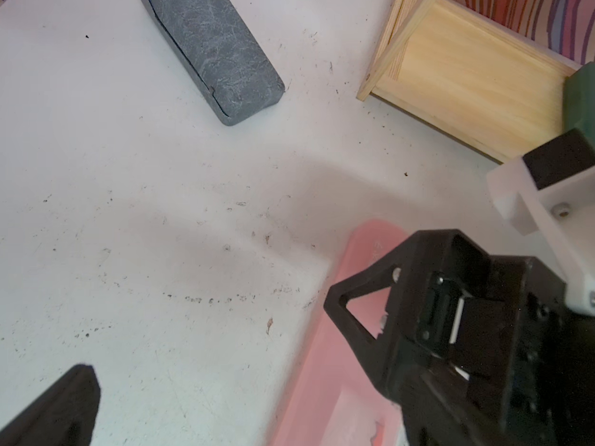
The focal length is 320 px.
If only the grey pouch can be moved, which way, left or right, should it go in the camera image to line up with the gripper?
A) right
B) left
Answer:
A
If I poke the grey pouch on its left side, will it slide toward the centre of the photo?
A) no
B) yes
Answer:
B
